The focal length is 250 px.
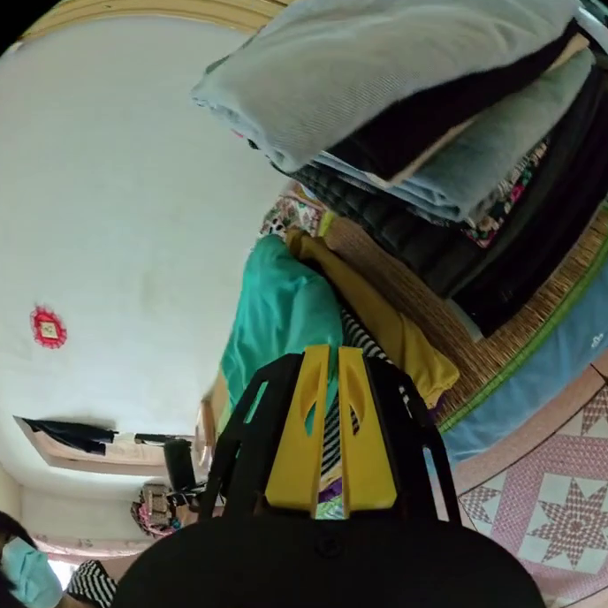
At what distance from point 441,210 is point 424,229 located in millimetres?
33

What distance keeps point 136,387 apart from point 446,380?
6.070 feet

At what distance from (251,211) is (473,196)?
109.4 centimetres

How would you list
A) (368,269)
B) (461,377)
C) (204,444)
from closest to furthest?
(461,377) → (368,269) → (204,444)

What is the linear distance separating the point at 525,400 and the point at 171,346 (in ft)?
5.247

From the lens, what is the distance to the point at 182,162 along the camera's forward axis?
904 mm

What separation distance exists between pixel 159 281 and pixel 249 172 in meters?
0.669

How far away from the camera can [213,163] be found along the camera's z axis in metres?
0.951

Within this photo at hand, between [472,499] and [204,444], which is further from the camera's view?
[204,444]

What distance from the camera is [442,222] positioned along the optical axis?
18.3 cm

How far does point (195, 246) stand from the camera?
3.690 feet

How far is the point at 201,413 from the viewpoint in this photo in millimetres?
1715

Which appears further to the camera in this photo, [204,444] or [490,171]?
[204,444]

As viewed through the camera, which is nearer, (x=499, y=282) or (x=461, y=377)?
(x=499, y=282)

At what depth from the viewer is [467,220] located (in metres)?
0.162

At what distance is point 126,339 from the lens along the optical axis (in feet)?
4.098

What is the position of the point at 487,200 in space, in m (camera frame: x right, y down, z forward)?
(0.137, -0.088, 0.153)

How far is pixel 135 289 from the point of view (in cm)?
112.8

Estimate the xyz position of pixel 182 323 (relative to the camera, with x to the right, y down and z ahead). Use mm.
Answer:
(-690, 91, 1327)

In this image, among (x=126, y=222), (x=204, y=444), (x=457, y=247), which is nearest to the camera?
(x=457, y=247)

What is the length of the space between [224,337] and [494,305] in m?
1.412

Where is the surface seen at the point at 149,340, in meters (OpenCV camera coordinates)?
(-0.910, 0.178, 1.308)

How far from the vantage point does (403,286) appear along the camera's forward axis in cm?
46.4
